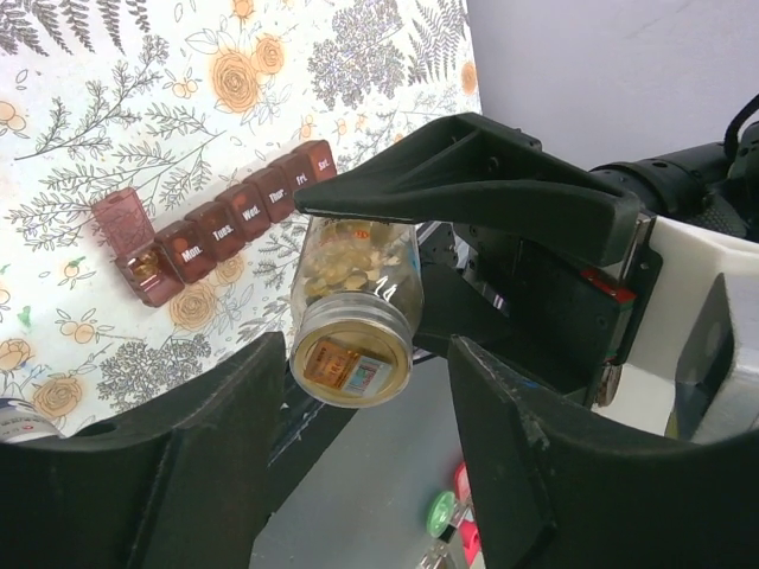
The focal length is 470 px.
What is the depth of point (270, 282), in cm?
41.1
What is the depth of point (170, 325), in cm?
34.4
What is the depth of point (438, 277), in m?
0.233
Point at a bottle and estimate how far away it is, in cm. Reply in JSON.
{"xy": [357, 299], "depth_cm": 14.8}
